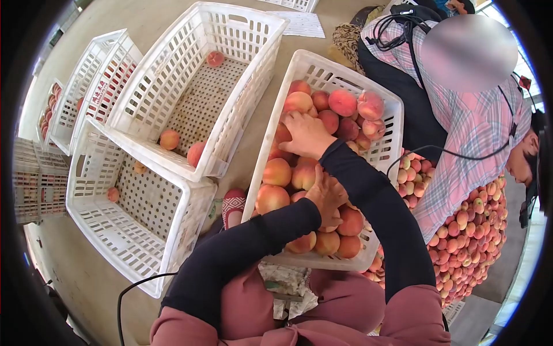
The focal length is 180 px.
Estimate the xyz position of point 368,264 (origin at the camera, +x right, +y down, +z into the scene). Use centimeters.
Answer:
(22.9, 24.8, 38.0)

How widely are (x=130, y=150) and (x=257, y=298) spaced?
0.407 m

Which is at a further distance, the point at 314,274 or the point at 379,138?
the point at 314,274

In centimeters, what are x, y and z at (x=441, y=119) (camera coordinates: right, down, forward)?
(42.4, -13.6, 30.8)

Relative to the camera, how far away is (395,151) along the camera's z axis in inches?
16.14

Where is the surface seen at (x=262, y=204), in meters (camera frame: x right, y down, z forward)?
(-0.042, 0.070, 0.373)

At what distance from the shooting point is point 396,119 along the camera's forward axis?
1.367 ft

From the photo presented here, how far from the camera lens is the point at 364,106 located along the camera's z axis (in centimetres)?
40.5

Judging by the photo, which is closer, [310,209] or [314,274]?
[310,209]

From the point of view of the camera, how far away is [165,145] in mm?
520

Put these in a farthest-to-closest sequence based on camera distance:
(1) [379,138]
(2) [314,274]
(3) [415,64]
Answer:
(2) [314,274] > (1) [379,138] > (3) [415,64]

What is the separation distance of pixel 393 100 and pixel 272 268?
732 millimetres

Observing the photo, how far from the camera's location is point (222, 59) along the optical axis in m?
0.602

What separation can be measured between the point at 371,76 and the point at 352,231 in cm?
46.6

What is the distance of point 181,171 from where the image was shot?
0.319 m

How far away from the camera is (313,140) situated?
0.311 meters

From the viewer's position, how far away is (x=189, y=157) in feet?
1.346

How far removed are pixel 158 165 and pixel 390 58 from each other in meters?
0.660

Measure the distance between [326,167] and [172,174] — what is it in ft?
0.999

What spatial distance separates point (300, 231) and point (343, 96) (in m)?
0.360

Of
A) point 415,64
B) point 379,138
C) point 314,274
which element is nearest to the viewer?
point 415,64

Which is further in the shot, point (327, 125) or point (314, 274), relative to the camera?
point (314, 274)

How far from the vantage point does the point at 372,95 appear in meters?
0.393
